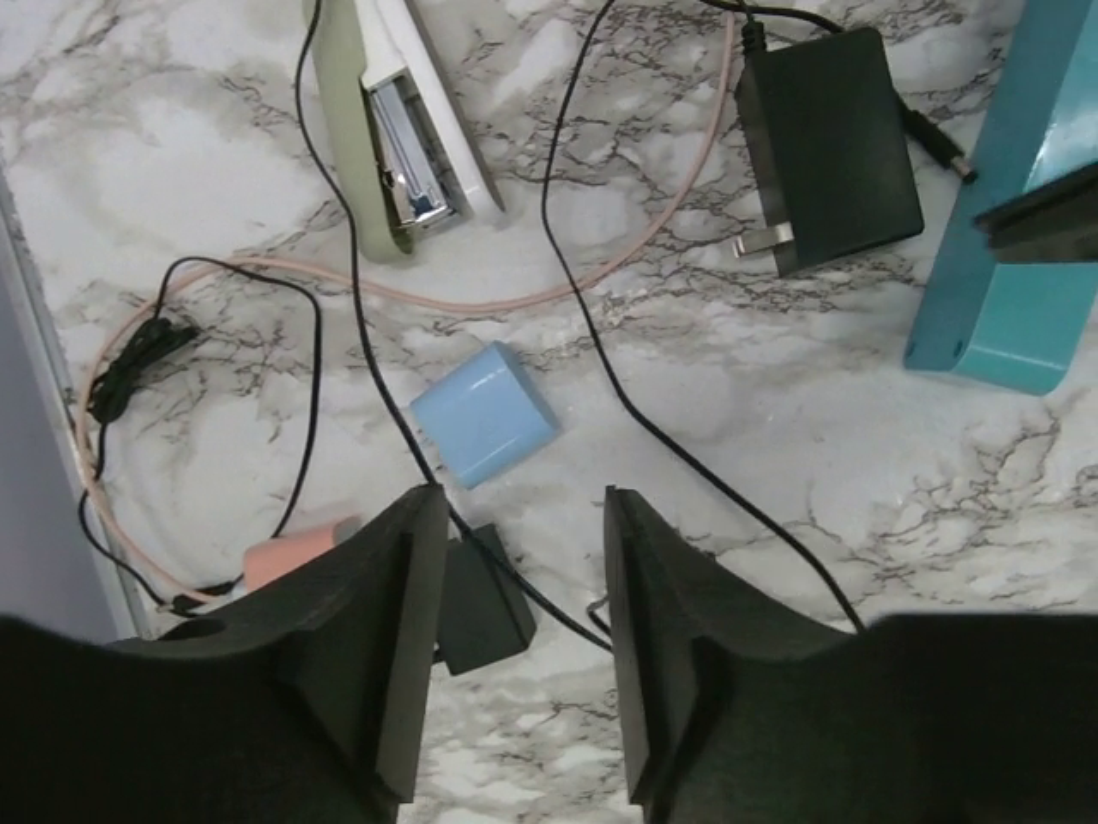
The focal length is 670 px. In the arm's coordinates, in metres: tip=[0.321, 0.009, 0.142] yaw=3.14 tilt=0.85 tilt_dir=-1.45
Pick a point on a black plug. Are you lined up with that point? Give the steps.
Black plug: pixel (834, 146)
Going straight down, the gripper lands at: (582, 455)
Gap right in the image ≈ 0.089 m
Gap up in the image ≈ 0.108 m
Image right, in the arm's axes = (cos(yaw), sin(yaw)) = (cos(3.14), sin(3.14)) = (-1.000, 0.002)
Image up, in the arm's axes = (-sin(yaw), cos(yaw)) = (-0.002, -1.000)
Move = gap right · image right + gap up · image up = 0.089 · (-1.000, 0.002) + 0.108 · (-0.002, -1.000) = (-0.089, -0.108) m
Target = tip + move = (0.321, 0.009) + (-0.089, -0.108) = (0.232, -0.099) m
Distance to move = √((-0.089)² + (-0.108)²) = 0.140 m
Lined up (within 0.02 m)? 0.140 ≥ 0.02, so no
